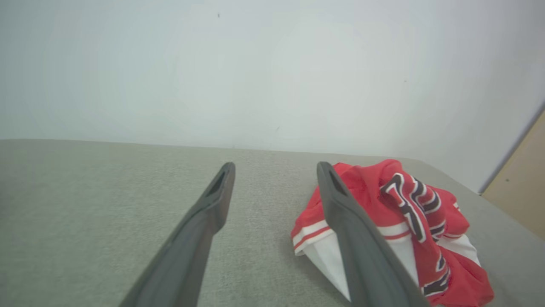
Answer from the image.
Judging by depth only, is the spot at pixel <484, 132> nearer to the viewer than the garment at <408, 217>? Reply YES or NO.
NO

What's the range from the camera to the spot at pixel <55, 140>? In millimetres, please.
336 mm

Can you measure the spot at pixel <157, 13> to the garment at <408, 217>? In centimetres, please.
54.7 cm

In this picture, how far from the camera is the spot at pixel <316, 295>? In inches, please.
7.5 in

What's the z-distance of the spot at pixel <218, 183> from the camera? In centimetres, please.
9.2 cm

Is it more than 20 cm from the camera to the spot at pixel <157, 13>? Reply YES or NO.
YES

